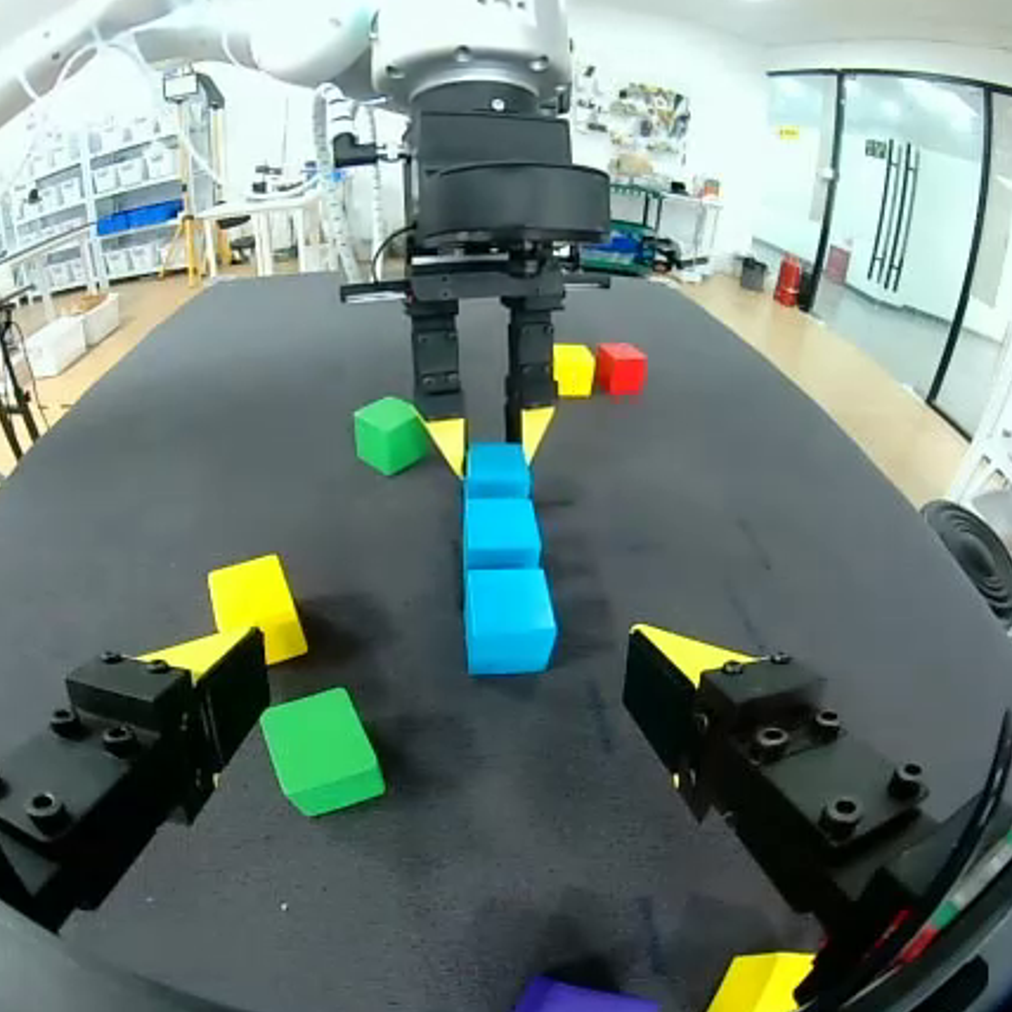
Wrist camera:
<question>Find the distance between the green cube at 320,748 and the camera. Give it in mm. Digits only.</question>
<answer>123</answer>
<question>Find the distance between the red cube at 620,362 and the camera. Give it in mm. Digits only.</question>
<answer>360</answer>
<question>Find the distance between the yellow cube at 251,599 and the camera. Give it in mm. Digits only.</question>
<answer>165</answer>
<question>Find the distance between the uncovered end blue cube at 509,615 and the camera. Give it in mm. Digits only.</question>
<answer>168</answer>
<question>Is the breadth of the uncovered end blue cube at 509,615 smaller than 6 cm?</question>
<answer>Yes.</answer>
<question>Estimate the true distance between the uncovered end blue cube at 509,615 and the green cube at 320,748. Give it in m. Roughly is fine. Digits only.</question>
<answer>0.08</answer>
